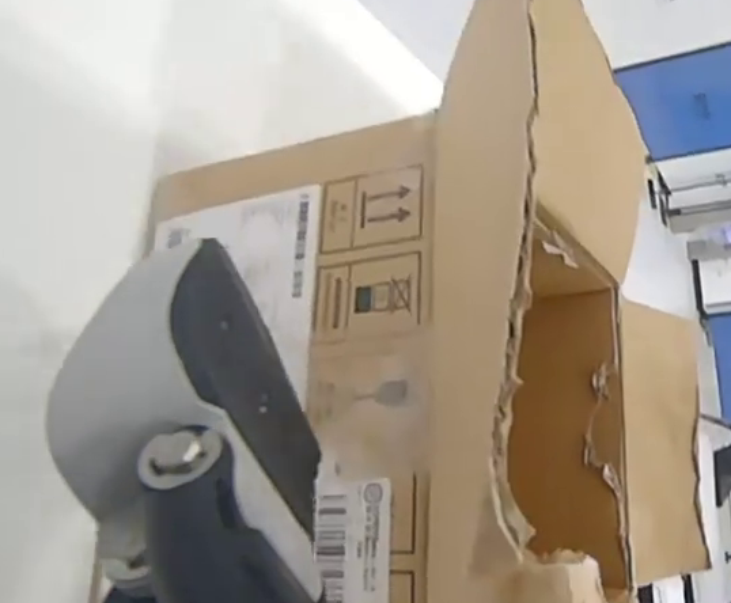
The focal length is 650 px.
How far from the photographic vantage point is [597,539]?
0.472 m

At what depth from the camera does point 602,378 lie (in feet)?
1.622

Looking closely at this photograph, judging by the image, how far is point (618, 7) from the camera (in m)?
2.915

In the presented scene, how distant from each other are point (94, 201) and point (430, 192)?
161mm

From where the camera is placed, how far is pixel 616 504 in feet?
1.542

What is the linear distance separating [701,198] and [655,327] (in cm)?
532.5

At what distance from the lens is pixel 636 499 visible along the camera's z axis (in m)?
0.477

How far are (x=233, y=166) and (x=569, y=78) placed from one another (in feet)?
0.628

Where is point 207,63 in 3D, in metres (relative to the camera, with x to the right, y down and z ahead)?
(-0.088, -0.134, 0.392)

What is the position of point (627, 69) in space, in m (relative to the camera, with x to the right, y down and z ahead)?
(1.435, -1.318, 3.393)

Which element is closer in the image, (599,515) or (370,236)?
(370,236)

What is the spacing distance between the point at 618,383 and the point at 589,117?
0.709 feet

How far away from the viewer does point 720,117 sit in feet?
12.184

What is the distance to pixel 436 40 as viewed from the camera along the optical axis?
206.4cm

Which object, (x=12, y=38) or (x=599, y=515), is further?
(x=599, y=515)

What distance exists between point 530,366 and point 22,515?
1.175 ft

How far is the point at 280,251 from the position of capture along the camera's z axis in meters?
0.303

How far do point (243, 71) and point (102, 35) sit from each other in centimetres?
8.9

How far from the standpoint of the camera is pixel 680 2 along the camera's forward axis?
2.793 metres

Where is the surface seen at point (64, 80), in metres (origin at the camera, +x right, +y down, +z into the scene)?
(-0.133, -0.099, 0.325)
